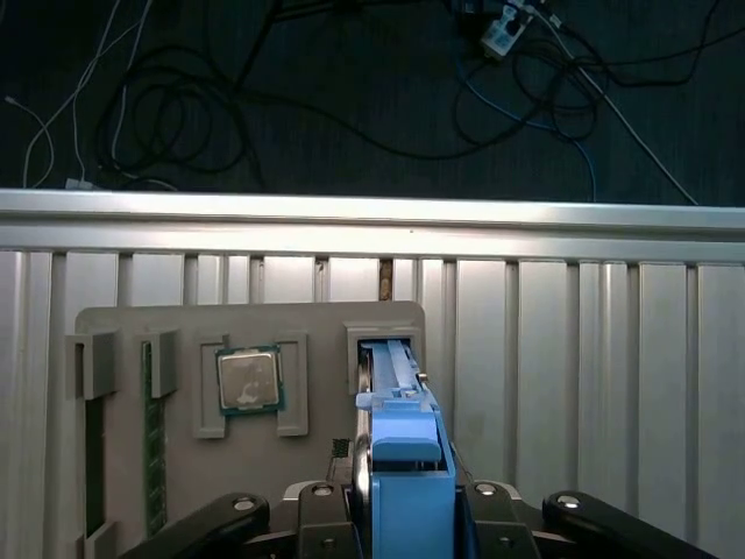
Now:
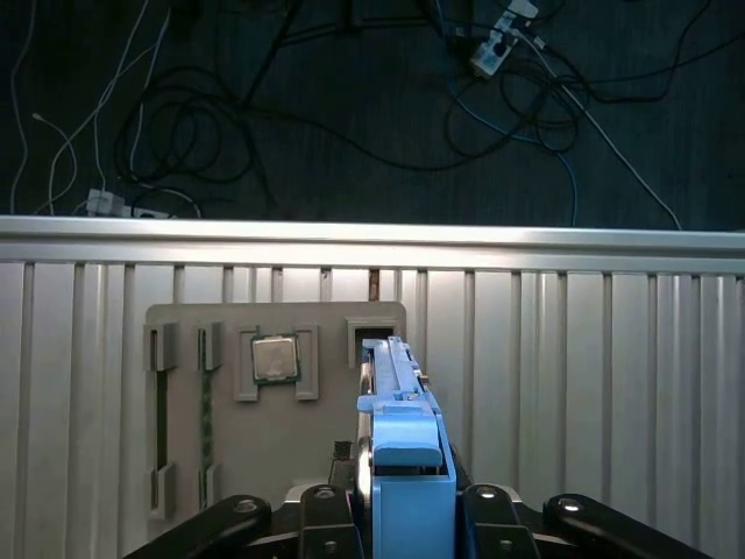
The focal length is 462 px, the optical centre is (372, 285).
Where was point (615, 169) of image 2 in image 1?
[636, 158]
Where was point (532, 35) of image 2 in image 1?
[548, 13]
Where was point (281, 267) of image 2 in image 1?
[262, 255]
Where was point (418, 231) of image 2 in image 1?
[443, 209]
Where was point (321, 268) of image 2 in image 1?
[316, 257]
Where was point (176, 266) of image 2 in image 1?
[121, 254]
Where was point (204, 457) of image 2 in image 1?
[150, 517]
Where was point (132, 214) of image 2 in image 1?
hidden
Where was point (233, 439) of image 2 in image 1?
[195, 488]
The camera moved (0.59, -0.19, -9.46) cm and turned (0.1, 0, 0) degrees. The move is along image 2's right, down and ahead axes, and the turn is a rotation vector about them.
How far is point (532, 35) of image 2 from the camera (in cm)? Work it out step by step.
Same point in image 1: (548, 13)
Lens distortion: small
With the camera's turn undone = (548, 13) rotated by (-0.1, 0, 0) degrees = (548, 14)
Parallax in y = 14 - 35 = -21 px
Pixels from centre = 14 - 285 = -271 px
Depth = (focal length * move down - pixels from centre * move ahead) / parallax = (462 * (-0.19) - (-271) * (-9.46)) / (-21) = (-87.78 - 2563.66) / (-21) = -2651.44 / (-21) = 126.3 cm
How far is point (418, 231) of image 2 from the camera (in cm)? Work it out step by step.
Same point in image 1: (443, 209)
Lens distortion: small
With the camera's turn undone = (443, 209) rotated by (-0.1, 0, 0) degrees = (443, 210)
Parallax in x = 443 - 418 = 25 px
Pixels from centre = 443 - 372 = 71 px
Depth = (focal length * move right - pixels from centre * move ahead) / parallax = (462 * 0.59 - 71 * (-9.46)) / 25 = (272.58 - (-671.66)) / 25 = 944.24 / 25 = 37.8 cm
